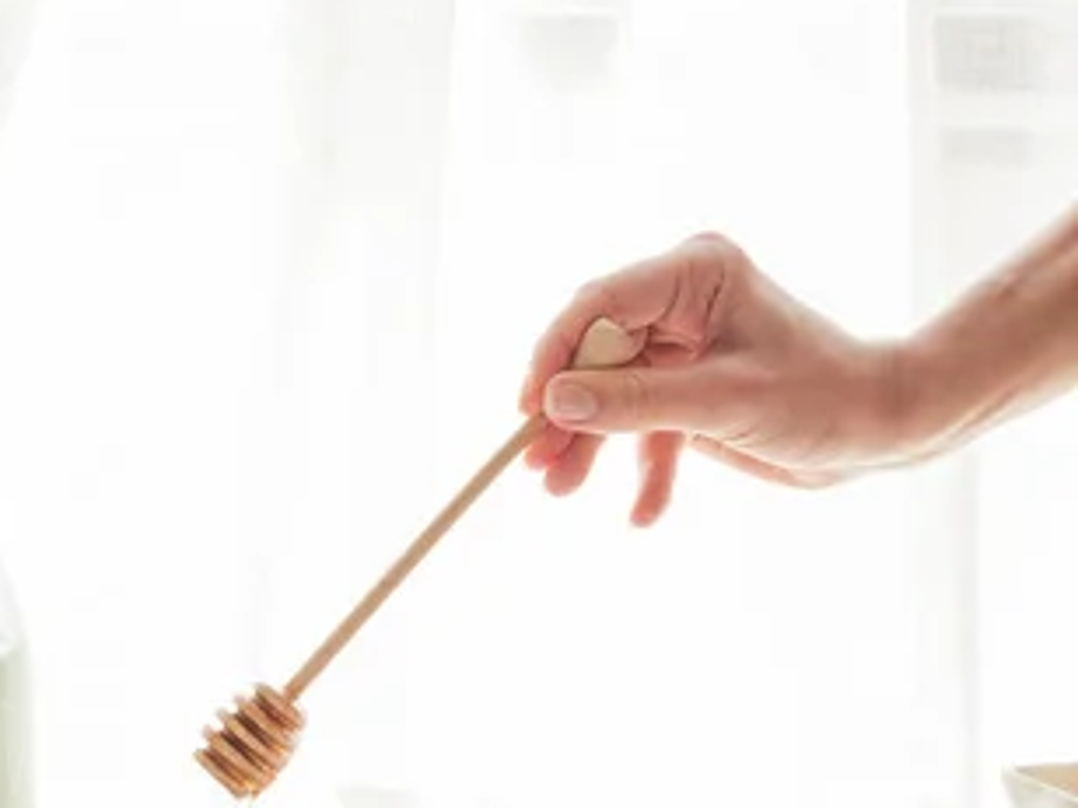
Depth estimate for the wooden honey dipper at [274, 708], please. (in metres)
Roughly 1.652 metres from the viewpoint.

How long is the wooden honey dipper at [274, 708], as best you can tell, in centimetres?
It measures roughly 20.9 centimetres.

